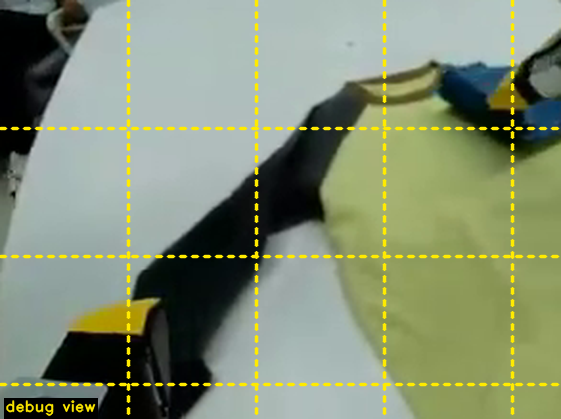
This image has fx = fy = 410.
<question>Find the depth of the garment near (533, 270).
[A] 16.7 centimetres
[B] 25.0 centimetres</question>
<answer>B</answer>
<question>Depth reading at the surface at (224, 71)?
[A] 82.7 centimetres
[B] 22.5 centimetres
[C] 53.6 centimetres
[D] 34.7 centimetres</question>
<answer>C</answer>
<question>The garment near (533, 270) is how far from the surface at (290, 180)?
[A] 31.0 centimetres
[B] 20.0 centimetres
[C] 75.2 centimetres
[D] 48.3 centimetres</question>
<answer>B</answer>
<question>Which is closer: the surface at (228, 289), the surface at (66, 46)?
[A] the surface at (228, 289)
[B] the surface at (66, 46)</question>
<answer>A</answer>
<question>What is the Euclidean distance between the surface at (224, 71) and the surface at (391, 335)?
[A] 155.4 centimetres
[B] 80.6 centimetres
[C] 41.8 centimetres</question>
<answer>C</answer>
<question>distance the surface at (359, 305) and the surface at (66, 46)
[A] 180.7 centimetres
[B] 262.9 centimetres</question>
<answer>A</answer>
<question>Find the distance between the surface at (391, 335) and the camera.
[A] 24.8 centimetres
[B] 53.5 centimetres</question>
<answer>A</answer>
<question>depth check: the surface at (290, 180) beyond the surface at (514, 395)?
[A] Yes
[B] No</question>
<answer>A</answer>
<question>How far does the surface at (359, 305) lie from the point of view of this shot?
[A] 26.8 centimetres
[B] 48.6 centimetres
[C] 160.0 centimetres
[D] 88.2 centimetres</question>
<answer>A</answer>
